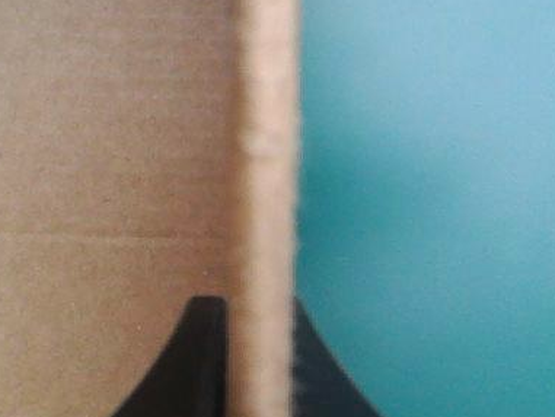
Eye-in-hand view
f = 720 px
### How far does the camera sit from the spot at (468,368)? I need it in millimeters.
186

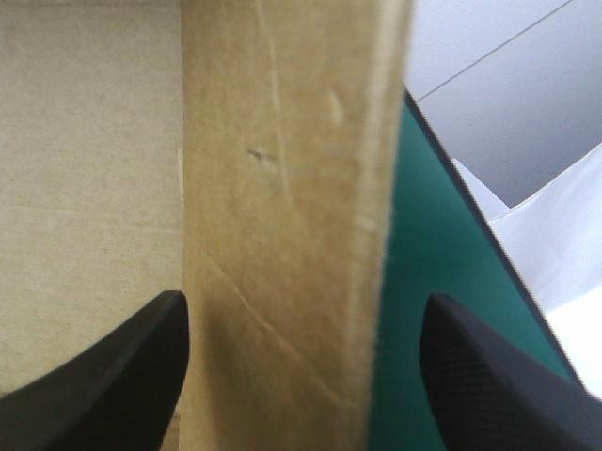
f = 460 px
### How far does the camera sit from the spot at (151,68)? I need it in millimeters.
175

